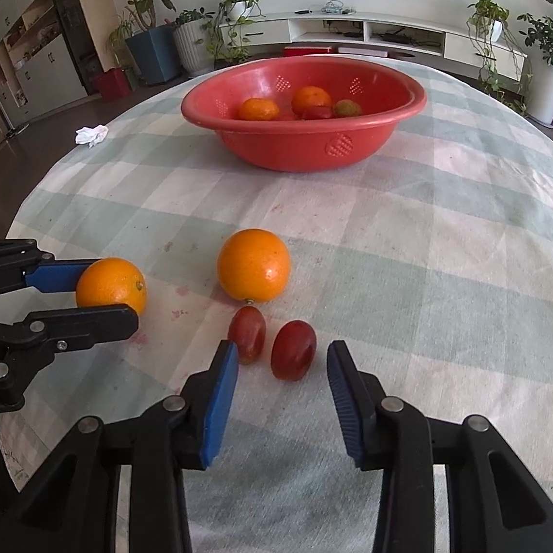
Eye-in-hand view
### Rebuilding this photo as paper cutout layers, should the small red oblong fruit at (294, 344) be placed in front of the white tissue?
Yes

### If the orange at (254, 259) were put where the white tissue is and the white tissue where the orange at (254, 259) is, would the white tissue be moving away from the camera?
No

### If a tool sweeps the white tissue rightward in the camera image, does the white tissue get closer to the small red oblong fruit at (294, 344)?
Yes

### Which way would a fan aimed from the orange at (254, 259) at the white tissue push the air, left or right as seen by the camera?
Left

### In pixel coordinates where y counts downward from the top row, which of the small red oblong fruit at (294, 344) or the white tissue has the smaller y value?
The white tissue

